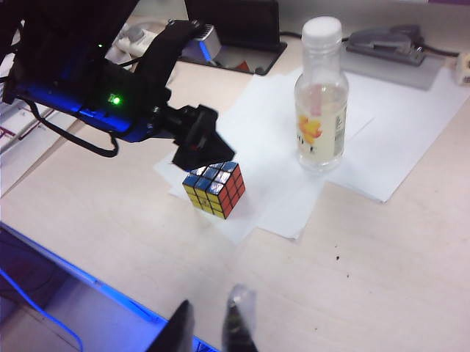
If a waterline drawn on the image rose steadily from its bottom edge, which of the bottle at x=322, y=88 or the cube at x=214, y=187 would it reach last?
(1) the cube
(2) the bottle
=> (2)
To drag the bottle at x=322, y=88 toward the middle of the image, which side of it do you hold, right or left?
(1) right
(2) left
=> (2)
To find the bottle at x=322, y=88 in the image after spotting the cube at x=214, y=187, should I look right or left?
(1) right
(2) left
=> (1)
